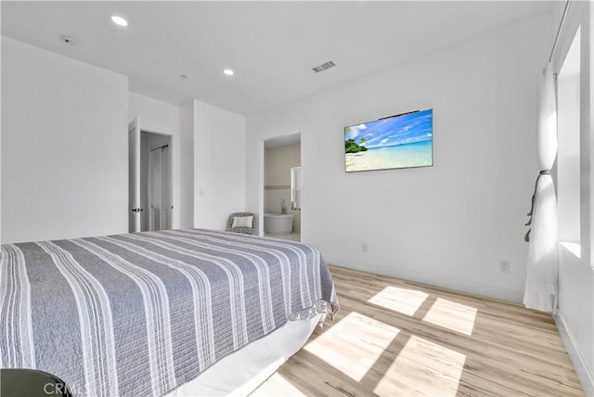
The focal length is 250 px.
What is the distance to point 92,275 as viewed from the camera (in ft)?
3.71

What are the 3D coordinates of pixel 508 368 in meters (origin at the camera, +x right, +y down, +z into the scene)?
(1.26, 1.02, 1.51)

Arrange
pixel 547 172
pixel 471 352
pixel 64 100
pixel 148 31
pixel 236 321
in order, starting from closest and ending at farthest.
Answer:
1. pixel 236 321
2. pixel 471 352
3. pixel 547 172
4. pixel 148 31
5. pixel 64 100

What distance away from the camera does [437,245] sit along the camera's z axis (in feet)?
9.59

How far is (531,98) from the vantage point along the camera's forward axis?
93.8 inches

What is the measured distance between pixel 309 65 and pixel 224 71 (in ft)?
3.80

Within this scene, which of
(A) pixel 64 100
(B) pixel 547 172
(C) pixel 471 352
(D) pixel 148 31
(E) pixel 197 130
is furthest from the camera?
(E) pixel 197 130

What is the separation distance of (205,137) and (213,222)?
1.55 m

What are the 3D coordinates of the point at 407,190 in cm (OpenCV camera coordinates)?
(138, -10, 315)

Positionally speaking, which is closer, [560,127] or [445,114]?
[560,127]

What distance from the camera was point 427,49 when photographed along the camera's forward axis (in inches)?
116

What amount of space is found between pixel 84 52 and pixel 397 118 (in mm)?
3803

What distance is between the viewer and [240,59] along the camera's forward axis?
10.3 feet

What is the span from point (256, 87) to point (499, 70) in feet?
9.96

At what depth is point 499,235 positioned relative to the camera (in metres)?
2.54

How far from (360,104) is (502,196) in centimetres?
203

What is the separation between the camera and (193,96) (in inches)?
169

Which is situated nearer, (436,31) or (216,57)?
(436,31)

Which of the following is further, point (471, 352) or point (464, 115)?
point (464, 115)

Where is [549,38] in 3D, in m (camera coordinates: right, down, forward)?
(2.31, -1.46, 2.32)

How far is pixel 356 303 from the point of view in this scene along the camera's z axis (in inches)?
95.6

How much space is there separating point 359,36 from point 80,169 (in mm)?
3670

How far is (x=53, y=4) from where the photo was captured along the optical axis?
2.23 metres
